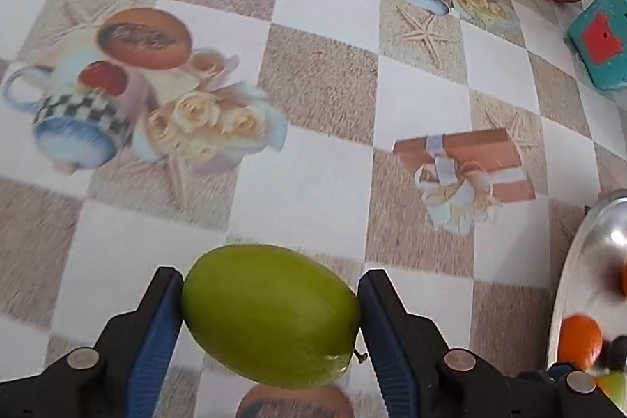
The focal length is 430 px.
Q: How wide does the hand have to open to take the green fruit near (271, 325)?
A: I'd estimate 1.7 in.
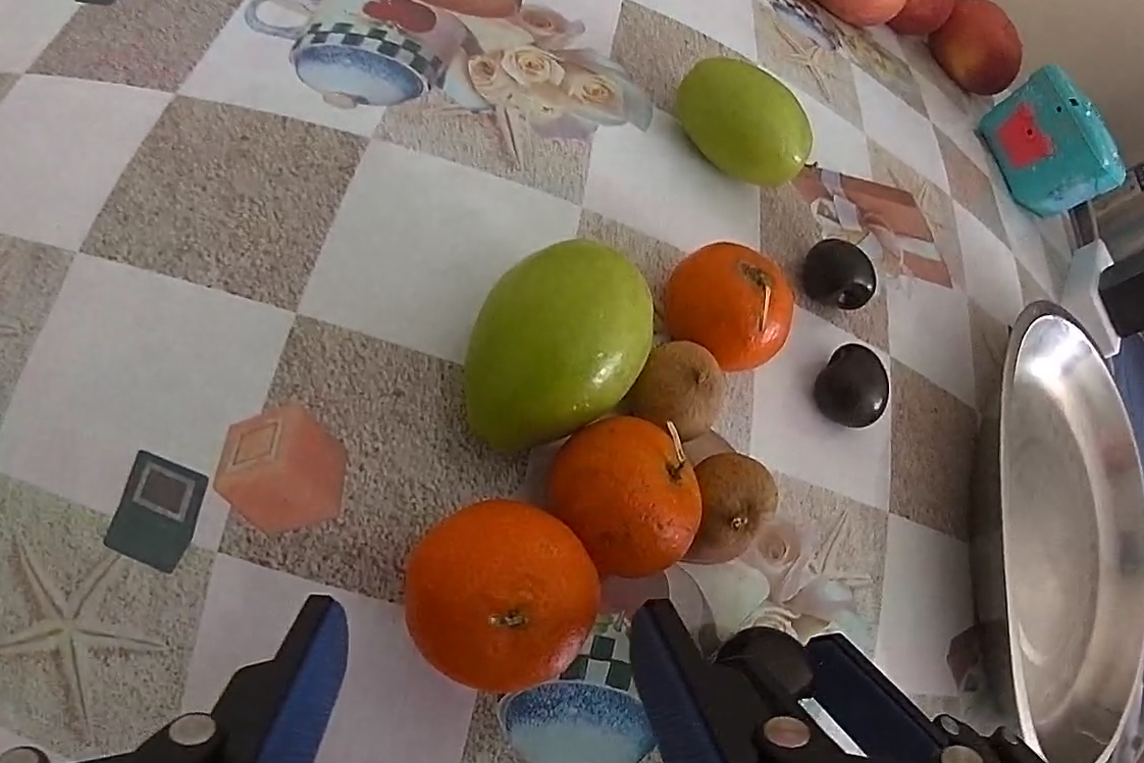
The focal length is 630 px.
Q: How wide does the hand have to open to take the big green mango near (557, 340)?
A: I'd estimate 1.9 in.
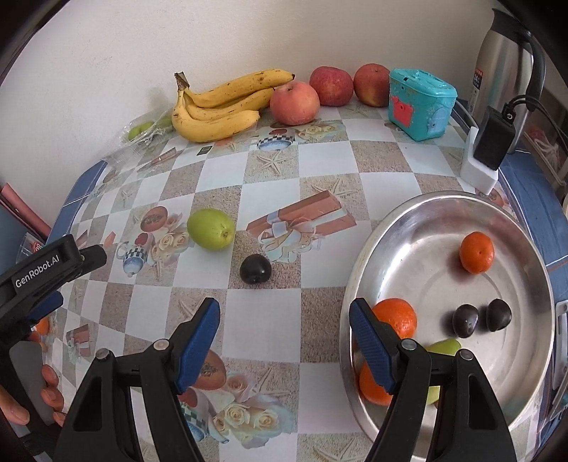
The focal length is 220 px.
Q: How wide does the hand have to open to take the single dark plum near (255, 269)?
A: I'd estimate 1.1 in.
